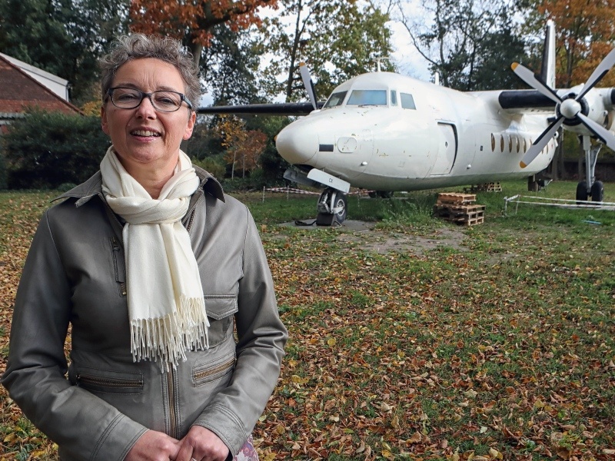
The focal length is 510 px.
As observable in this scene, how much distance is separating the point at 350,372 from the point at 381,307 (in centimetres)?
162

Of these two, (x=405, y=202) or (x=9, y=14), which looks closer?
(x=405, y=202)

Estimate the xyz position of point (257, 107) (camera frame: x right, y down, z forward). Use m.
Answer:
(-1.69, -4.17, 17.25)

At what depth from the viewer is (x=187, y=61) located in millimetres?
1665

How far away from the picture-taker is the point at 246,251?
5.49 feet

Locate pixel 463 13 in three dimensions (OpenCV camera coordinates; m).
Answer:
(10.56, -14.73, 34.38)

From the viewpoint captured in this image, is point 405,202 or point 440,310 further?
point 405,202

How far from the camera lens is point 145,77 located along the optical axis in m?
1.53

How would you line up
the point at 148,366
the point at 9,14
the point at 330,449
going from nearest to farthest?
1. the point at 148,366
2. the point at 330,449
3. the point at 9,14

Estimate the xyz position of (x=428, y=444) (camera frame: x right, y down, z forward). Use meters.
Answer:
(0.79, 1.40, 3.31)

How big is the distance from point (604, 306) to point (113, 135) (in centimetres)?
572

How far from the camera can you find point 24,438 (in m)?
3.27

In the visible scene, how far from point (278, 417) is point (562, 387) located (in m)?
2.22

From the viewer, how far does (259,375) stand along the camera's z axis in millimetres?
1610

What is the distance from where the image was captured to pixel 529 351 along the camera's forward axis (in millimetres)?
4598

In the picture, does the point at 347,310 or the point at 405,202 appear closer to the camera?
the point at 347,310

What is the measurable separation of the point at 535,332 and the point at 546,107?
1038cm

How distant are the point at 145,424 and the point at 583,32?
100 ft

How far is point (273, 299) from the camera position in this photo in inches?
68.7

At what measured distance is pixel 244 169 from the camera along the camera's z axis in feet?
79.6

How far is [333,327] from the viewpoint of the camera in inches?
206

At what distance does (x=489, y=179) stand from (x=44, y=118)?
627 inches

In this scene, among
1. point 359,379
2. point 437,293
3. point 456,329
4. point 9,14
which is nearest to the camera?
point 359,379
